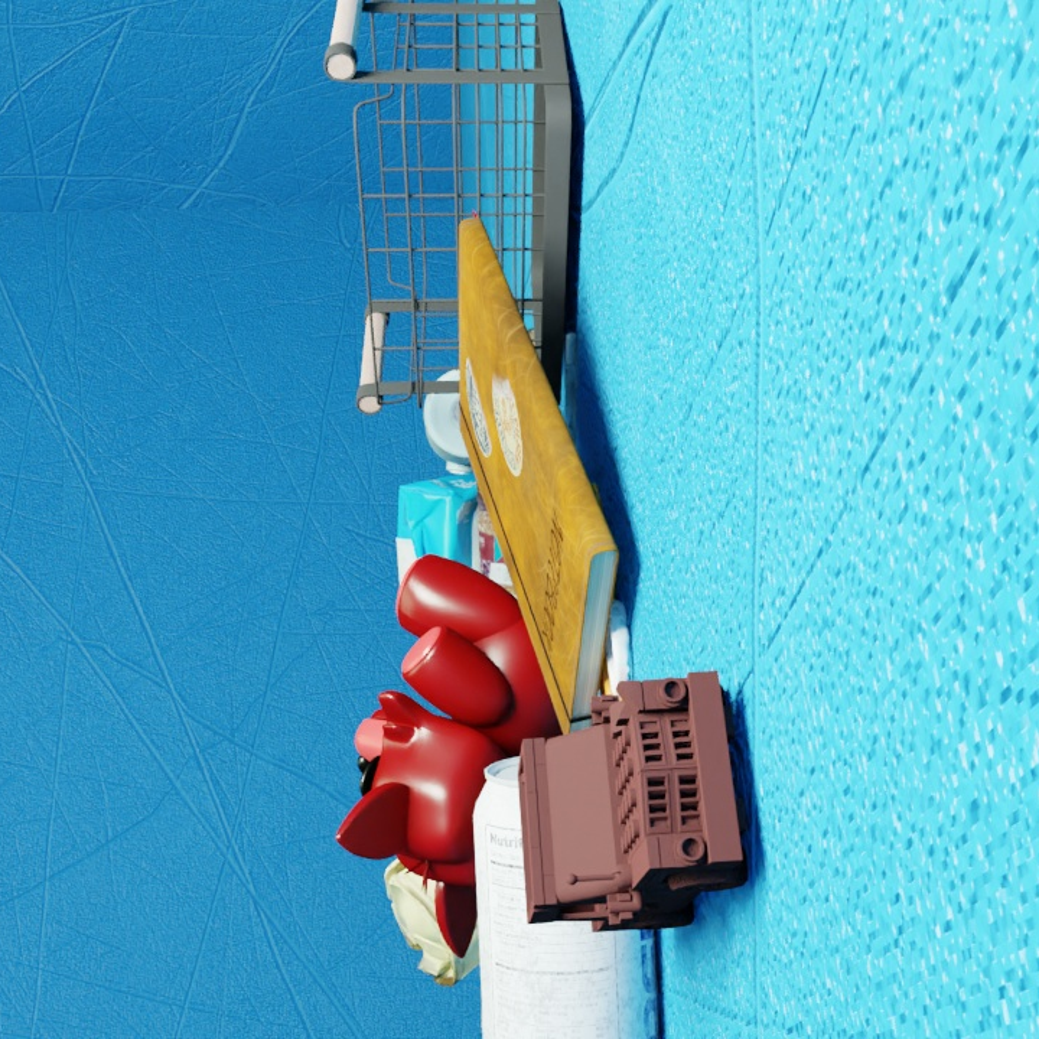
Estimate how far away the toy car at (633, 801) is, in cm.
45.4
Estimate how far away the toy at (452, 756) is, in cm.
78.8
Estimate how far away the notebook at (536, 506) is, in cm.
70.7
